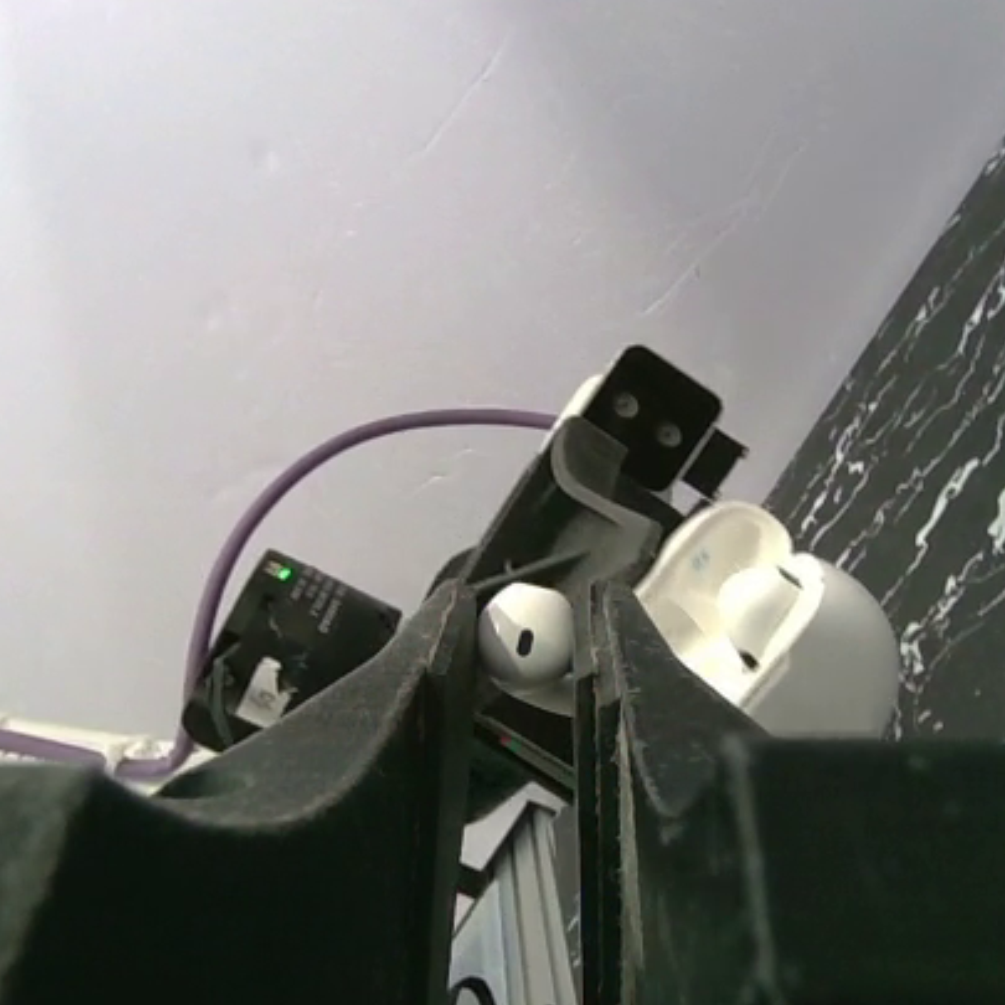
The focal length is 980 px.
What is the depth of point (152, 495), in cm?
67.8
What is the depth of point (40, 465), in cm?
66.5
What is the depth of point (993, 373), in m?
0.523
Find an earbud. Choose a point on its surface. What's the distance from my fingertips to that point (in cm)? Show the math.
Where the fingertips would meet: pixel (529, 598), depth ≈ 14.9 cm
Earbud: pixel (527, 621), depth ≈ 13.4 cm
Ahead = object depth - fingertip depth = 13.4 - 14.9 = -1.5 cm
Right of the fingertips ≈ 0.1 cm
Down from the fingertips ≈ 0.1 cm
Straight-line distance = √(ahead² + right² + down²) = √((-1.5)² + 0.1² + 0.1²) = 1.5 cm
